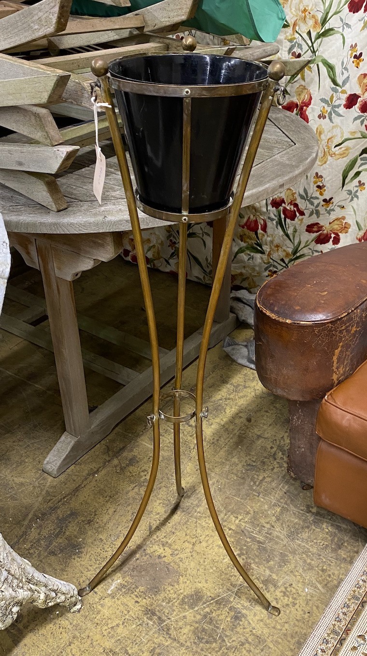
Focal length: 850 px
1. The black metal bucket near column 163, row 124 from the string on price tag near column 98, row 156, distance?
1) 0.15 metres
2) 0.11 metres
1
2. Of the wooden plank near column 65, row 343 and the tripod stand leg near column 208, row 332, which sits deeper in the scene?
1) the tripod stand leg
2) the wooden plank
2
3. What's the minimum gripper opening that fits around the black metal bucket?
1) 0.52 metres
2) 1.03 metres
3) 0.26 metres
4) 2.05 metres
3
